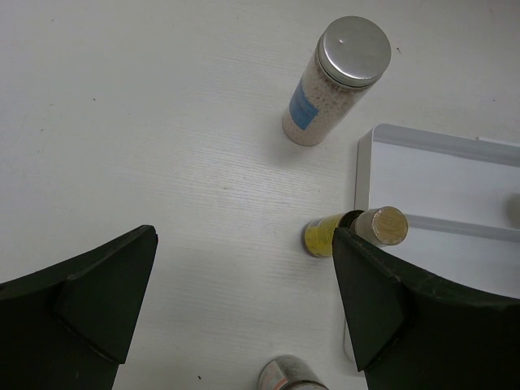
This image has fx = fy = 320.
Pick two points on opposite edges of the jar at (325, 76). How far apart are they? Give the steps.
Actual size ≈ 5.3 cm
Endpoints: (308, 64), (358, 100)
Size in the image = √((358 − 308)² + (100 − 64)²) = 62 px
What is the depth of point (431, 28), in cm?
44.7
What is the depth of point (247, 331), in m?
0.341
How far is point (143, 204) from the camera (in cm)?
35.2
